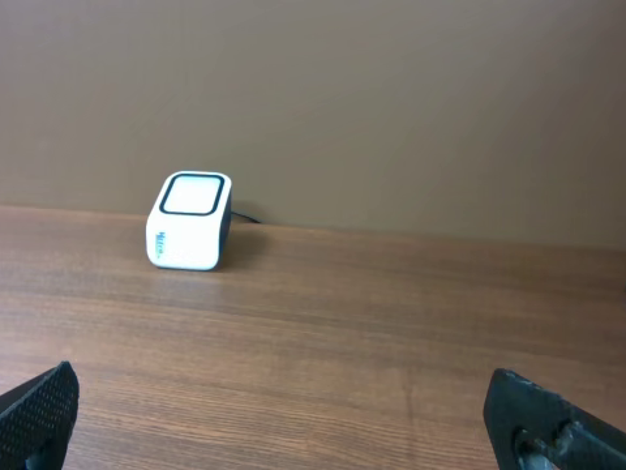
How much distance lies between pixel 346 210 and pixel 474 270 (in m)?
0.19

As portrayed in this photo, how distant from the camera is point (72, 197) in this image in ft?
2.13

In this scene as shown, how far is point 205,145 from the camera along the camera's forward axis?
0.60m

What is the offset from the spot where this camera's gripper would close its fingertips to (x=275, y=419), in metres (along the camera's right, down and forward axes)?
(-0.021, 0.105, 0.224)

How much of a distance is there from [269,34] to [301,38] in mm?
42

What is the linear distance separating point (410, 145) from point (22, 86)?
55.9 centimetres

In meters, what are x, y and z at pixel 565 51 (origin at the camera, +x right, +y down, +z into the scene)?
(0.300, -0.219, 0.524)

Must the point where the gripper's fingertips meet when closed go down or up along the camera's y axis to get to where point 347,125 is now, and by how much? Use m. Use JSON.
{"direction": "up", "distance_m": 0.182}

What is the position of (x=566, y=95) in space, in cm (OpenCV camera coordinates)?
(31.4, -17.3, 54.6)

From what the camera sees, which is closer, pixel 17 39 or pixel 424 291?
pixel 424 291

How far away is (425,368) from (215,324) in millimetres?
202

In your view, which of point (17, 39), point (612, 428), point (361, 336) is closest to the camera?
point (612, 428)

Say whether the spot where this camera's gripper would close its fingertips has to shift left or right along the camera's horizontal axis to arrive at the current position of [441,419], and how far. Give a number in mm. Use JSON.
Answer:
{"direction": "right", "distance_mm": 105}

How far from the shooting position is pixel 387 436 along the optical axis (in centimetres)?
31.4

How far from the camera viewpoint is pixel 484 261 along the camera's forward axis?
1.889 feet

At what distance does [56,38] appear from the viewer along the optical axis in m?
0.55

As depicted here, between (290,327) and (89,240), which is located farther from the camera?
(89,240)

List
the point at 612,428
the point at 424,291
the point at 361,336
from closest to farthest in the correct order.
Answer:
the point at 612,428 < the point at 361,336 < the point at 424,291

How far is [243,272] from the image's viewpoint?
1.684ft

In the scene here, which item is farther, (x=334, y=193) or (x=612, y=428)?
(x=334, y=193)

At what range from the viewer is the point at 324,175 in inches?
23.94

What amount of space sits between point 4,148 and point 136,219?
0.24 m

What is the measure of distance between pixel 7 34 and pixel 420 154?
0.59m

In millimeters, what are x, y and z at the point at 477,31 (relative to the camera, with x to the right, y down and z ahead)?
(197, -243, 519)

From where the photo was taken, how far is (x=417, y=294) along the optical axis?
49.2cm

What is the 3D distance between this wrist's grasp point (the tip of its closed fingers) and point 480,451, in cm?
27.6

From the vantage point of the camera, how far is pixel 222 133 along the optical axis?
0.59 meters
